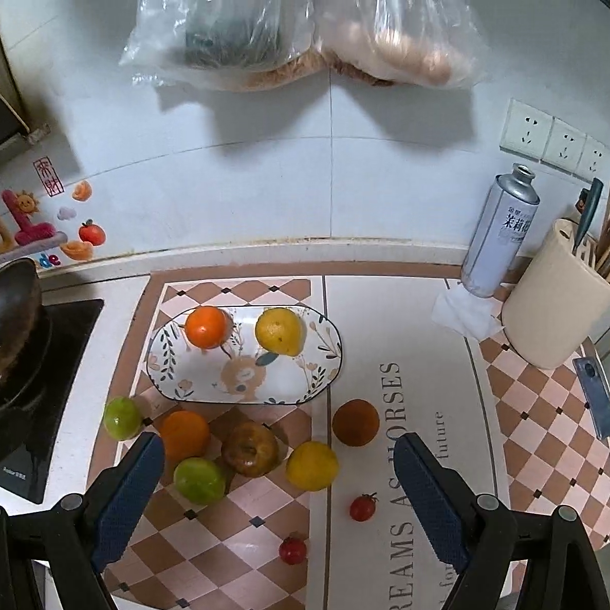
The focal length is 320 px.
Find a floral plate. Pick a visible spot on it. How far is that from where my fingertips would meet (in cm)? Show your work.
Where the fingertips would meet: pixel (280, 436), depth ≈ 12.9 cm
Floral plate: pixel (238, 372), depth ≈ 43.4 cm
Forward = object depth - fingertip depth = 43.4 - 12.9 = 30.5 cm
Right of the fingertips ≈ -5.5 cm
Down from the fingertips ≈ -0.4 cm
Total distance = sqrt(forward^2 + right^2 + down^2) = sqrt(30.5^2 + (-5.5)^2 + (-0.4)^2) = 31.0 cm
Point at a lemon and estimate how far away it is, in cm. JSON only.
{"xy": [312, 467], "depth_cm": 31.8}
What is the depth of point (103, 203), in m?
0.446
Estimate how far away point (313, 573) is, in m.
0.291
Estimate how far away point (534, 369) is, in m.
0.391
